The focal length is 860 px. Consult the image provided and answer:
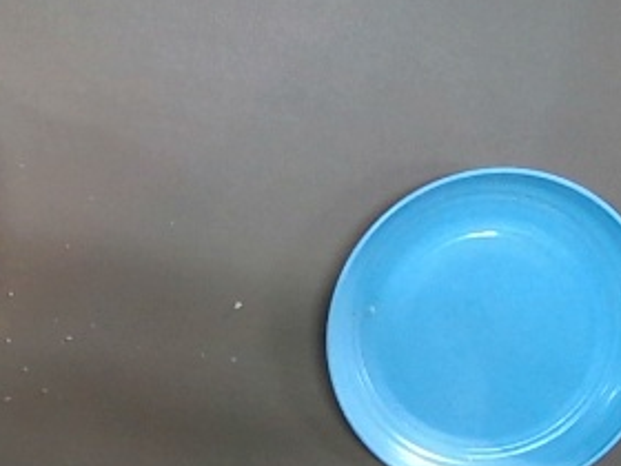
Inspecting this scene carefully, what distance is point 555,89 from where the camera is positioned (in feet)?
1.710

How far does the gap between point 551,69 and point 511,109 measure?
0.033 m

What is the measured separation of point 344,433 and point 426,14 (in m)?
0.257

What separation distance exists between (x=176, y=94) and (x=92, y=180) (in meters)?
0.071

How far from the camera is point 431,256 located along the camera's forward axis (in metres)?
0.520

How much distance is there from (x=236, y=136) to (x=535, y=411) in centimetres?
25.0

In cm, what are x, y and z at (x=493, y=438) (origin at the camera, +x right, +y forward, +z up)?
(11.3, 53.7, -12.8)

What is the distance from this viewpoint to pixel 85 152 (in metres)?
0.498

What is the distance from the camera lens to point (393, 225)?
0.507 meters

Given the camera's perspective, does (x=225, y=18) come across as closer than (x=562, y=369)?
Yes

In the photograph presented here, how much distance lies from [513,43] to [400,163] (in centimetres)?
9.5

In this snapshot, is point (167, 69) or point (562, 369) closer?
point (167, 69)

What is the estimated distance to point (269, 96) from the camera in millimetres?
504

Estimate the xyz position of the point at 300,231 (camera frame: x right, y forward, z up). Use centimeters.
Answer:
(-0.7, 51.6, 0.0)

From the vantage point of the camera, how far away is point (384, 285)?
20.43 inches

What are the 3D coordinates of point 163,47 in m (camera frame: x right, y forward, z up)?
(-0.085, 0.495, 0.106)

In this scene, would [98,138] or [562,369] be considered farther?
[562,369]

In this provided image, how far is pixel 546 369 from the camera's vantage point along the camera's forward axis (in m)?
0.536

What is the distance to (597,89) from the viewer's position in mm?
524

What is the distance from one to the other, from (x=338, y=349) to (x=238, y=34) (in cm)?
19.3

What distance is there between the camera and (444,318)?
0.527 metres
